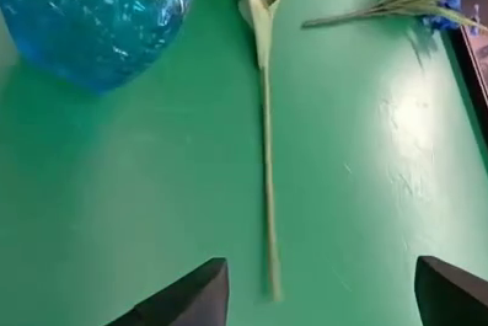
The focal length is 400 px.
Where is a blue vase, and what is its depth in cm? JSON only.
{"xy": [95, 31], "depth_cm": 15.7}
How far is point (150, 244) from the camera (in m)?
0.216
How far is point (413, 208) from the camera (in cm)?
38.1
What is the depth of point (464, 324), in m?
0.084
